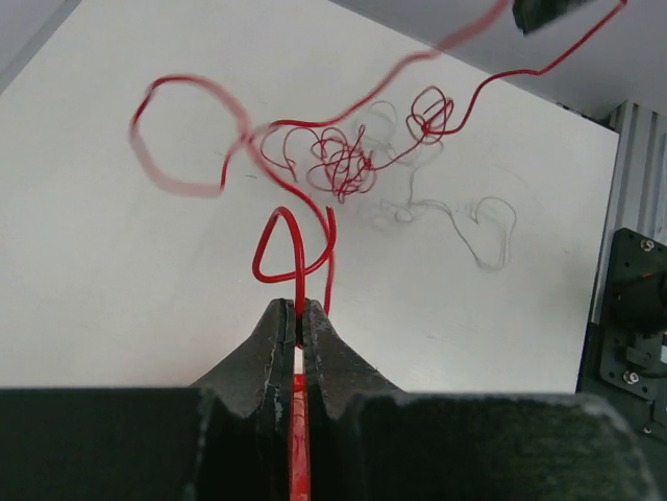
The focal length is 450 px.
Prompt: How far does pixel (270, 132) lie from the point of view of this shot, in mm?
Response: 525

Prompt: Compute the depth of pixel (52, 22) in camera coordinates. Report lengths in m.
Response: 0.522

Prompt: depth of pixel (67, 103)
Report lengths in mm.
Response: 486

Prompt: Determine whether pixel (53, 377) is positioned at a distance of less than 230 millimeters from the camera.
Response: No.

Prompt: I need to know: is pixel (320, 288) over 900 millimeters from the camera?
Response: No.

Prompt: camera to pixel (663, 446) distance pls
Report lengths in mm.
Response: 498

